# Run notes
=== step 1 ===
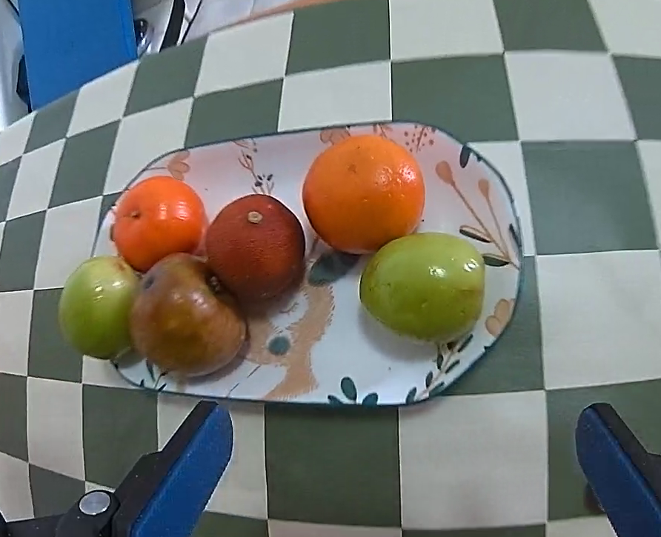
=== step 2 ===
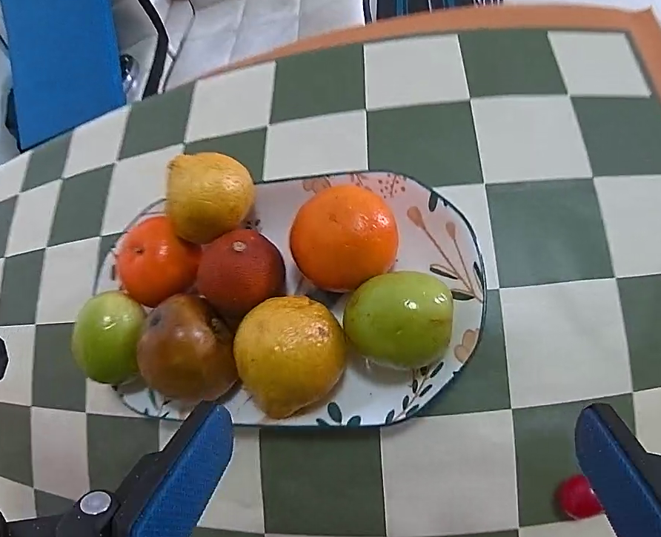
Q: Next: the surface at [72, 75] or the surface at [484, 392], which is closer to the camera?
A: the surface at [484, 392]
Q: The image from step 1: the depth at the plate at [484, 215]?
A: 9.2 in
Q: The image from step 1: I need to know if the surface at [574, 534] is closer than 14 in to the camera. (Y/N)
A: Y
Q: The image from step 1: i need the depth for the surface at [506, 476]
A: 8.4 in
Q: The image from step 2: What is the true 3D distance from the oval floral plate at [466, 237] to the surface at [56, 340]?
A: 13.7 in
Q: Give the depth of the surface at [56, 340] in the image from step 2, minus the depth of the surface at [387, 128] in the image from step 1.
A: 3.8 in
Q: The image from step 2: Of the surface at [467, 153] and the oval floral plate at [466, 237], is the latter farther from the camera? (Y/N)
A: N
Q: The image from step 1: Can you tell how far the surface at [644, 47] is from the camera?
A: 9.8 in
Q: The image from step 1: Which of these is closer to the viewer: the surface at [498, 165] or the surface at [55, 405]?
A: the surface at [498, 165]
